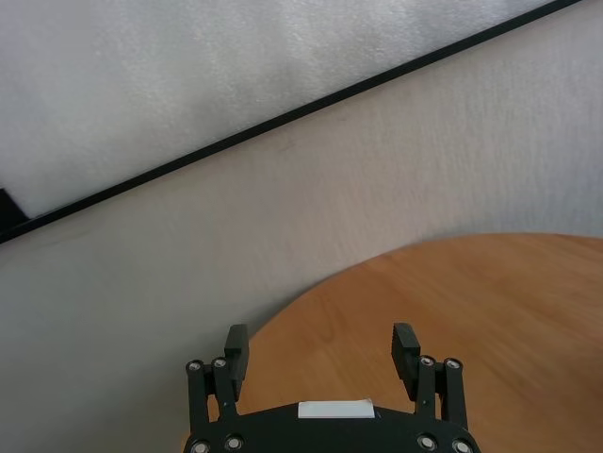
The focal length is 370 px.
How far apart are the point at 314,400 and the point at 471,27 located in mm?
442

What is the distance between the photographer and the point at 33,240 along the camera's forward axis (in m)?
0.486

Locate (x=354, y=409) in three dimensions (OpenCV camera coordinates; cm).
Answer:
(1.8, 5.5, 11.4)

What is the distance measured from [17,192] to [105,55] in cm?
20.0

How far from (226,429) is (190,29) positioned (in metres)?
0.394

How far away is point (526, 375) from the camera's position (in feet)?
1.073

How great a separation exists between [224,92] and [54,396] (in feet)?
1.894

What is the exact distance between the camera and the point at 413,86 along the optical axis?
451mm

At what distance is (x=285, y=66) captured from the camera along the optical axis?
0.407 m

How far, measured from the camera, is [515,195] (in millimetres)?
537

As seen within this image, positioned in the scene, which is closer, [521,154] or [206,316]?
[521,154]

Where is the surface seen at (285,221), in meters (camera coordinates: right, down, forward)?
(-0.017, -0.013, 0.515)

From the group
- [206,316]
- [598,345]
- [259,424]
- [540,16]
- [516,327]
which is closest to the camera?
[259,424]

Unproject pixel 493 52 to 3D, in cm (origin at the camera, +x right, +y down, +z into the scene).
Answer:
(23.7, -21.5, 44.3)

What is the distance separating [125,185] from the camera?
0.443 meters

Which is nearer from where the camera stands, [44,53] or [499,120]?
[44,53]

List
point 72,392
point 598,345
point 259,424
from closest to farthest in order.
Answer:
point 259,424, point 598,345, point 72,392

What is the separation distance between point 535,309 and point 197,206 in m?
0.411

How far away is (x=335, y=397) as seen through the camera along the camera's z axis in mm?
381

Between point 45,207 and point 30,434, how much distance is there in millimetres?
462

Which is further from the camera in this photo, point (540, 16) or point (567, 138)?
point (567, 138)

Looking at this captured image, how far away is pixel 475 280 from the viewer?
44.3cm

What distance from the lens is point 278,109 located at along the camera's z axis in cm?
42.7
